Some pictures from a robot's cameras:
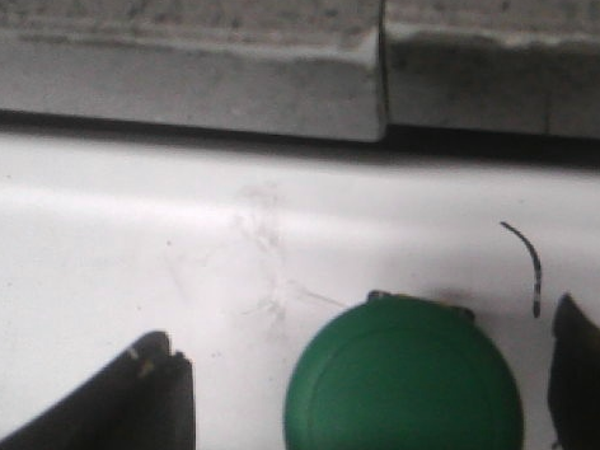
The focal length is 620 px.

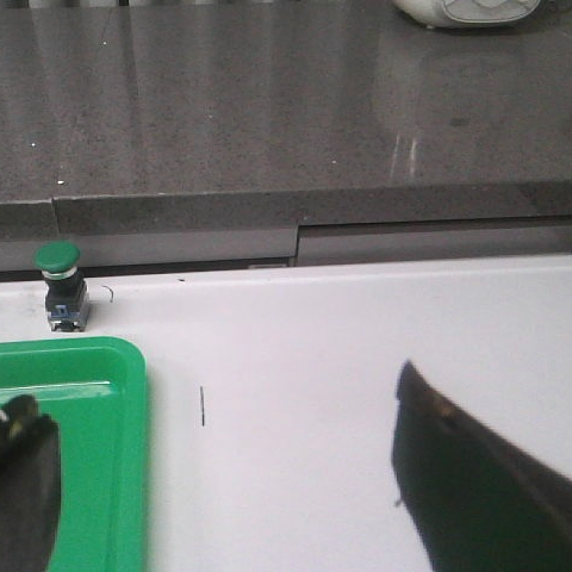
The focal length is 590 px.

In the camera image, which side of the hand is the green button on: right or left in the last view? Left.
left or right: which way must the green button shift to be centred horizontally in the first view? Left.
